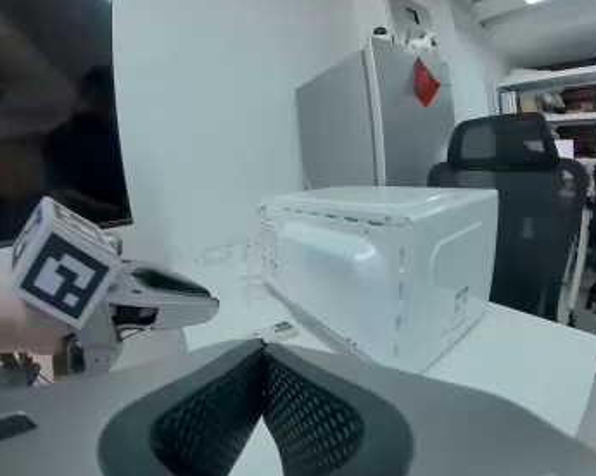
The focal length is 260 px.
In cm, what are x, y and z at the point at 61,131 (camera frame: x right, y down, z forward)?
(-49.7, -21.7, 39.3)

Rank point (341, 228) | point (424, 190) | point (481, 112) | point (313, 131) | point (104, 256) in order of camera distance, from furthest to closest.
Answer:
point (481, 112), point (313, 131), point (424, 190), point (341, 228), point (104, 256)

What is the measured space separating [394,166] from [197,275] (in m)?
0.787

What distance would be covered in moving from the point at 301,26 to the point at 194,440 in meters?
1.592

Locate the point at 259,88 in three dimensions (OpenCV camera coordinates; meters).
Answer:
(-0.171, -0.709, 1.109)

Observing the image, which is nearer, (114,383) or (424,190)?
(114,383)

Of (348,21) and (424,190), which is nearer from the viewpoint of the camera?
(424,190)

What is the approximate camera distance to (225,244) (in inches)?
46.48

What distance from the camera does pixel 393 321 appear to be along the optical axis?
0.333 m

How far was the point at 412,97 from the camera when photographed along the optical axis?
844mm

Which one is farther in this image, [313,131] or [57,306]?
[313,131]

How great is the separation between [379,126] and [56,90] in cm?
90.8

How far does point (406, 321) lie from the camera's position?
0.324 m

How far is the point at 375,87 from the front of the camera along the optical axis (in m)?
0.773

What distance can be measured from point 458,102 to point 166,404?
220.2 cm

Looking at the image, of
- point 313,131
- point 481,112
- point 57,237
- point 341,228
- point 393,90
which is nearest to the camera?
point 57,237

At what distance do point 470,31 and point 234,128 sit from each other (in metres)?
2.771

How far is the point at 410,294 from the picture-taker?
1.032 ft

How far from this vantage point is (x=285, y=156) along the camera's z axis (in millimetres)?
1247

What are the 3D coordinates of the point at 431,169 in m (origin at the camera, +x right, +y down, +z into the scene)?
(0.490, -0.241, 0.890)

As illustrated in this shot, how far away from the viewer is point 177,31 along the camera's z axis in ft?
2.838

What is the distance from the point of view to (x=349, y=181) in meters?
1.013

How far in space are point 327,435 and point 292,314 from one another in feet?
1.761
